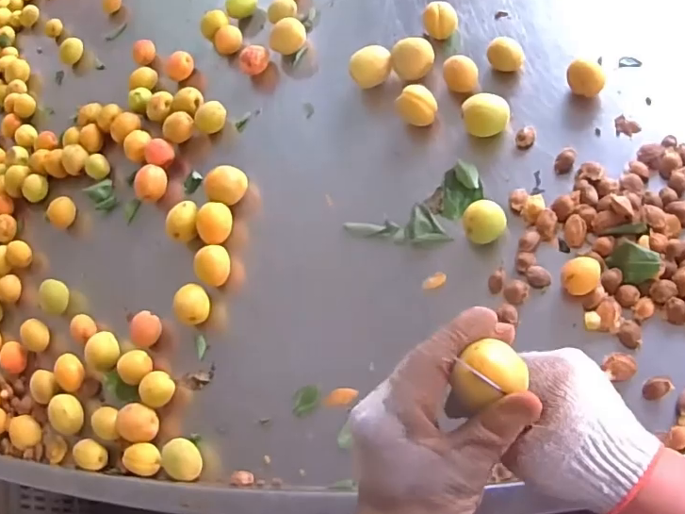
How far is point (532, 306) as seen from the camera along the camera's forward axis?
1.550 feet

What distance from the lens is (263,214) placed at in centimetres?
59.0

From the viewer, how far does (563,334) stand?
452 mm

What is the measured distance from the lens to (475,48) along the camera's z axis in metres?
0.60

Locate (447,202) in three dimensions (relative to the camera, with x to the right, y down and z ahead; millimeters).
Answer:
(95, -49, 519)

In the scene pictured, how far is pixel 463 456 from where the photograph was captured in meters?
0.26

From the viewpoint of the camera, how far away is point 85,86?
801mm

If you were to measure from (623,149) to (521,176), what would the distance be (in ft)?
0.33

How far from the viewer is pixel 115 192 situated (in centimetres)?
68.0

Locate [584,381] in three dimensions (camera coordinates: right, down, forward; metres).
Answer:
(0.132, 0.072, 0.297)

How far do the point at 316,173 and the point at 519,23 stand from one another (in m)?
0.28

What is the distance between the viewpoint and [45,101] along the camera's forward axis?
0.81 meters

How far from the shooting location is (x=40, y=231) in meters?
0.69

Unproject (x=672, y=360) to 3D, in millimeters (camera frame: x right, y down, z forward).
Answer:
(264, 91, 411)
